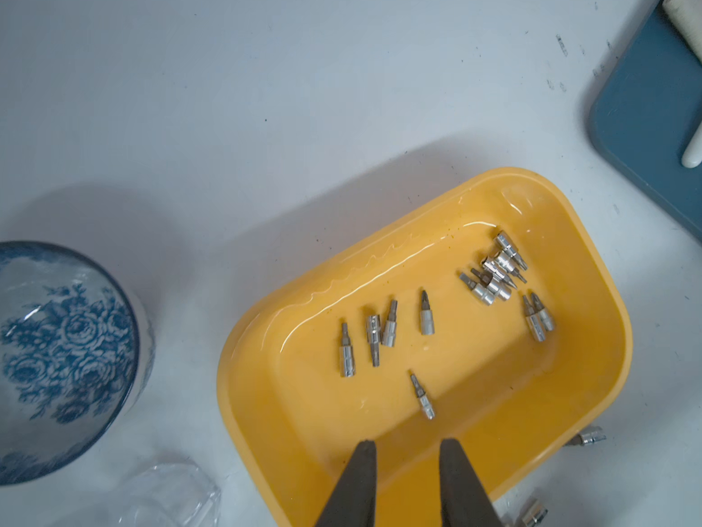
Along the approach vector, what's the offset from the TCP to the shallow yellow plastic storage box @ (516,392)?
A: 11.1 cm
B: 16.9 cm
Answer: A: 11.1 cm
How far forward of the tool tip is the blue-patterned bowl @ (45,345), along the tool axis?
A: 2.3 cm
B: 4.5 cm
C: 8.9 cm
D: 17.6 cm
Answer: C: 8.9 cm
Which side of the fingers is the shallow yellow plastic storage box on, and how far over?
A: 10.7 cm left
B: 10.7 cm right
Answer: B: 10.7 cm right
